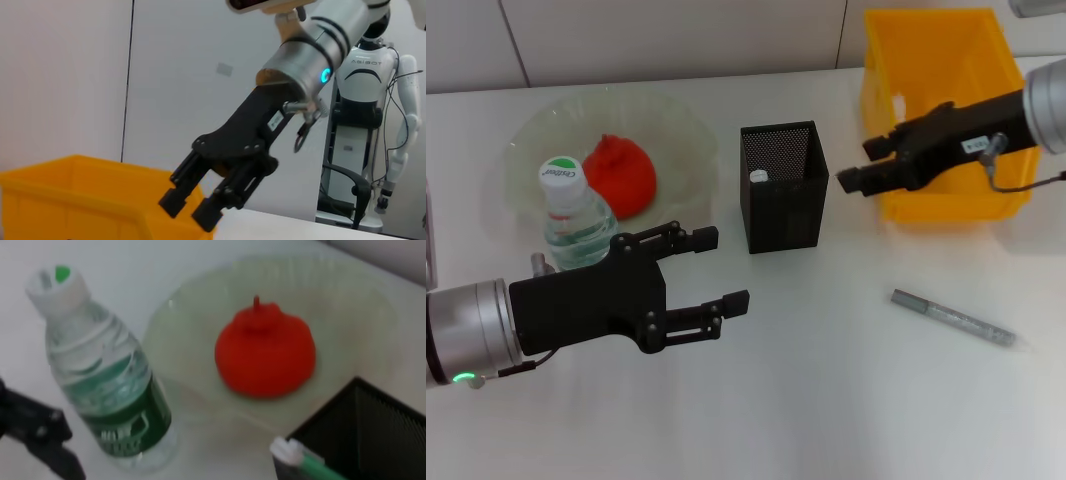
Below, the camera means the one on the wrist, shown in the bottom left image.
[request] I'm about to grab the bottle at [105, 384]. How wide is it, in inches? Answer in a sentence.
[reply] Edge to edge, the bottle at [105, 384] spans 2.2 in.
